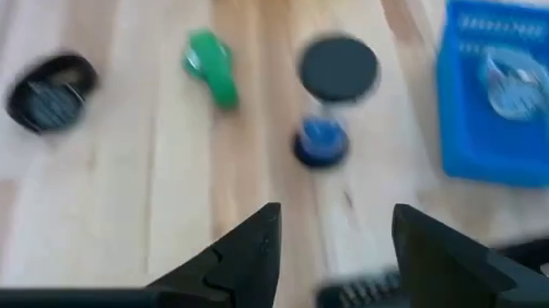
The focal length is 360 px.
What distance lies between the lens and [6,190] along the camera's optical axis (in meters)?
0.272

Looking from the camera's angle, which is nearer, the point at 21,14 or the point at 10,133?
the point at 10,133

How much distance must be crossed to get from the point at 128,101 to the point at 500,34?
1.064ft

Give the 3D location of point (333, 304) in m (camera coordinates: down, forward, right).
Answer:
(0.085, 0.196, 0.033)

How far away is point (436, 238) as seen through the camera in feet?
0.253

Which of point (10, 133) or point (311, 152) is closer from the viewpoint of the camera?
point (311, 152)

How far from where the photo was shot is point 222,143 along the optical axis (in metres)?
0.287

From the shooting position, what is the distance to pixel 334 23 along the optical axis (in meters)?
0.345

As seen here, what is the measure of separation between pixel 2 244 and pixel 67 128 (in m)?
0.093

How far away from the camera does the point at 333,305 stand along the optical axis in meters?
0.196

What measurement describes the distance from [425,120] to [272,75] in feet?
0.455

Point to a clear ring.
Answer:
[514,78]

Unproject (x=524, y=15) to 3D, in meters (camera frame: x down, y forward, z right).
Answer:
(-0.115, 0.278, 0.208)

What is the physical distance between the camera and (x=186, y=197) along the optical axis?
0.878 ft

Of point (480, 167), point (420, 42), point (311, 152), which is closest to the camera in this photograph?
point (480, 167)

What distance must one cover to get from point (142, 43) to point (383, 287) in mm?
289

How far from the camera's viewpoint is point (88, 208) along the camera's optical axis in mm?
265

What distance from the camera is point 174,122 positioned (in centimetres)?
29.7
